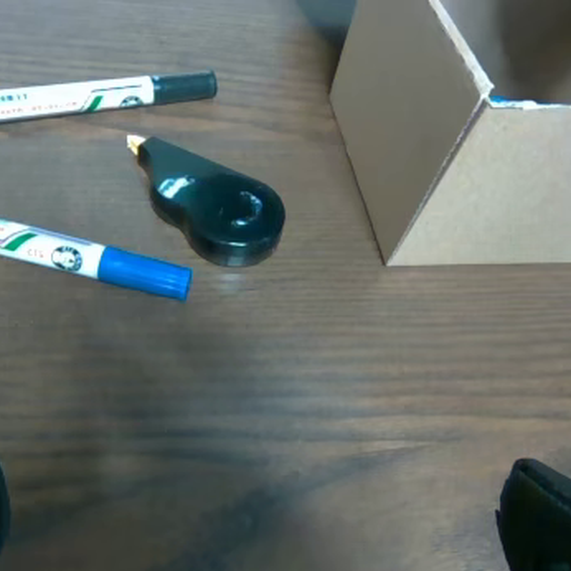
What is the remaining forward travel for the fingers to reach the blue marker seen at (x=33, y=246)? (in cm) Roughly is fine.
Roughly 14 cm.

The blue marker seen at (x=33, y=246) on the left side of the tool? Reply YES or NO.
YES.

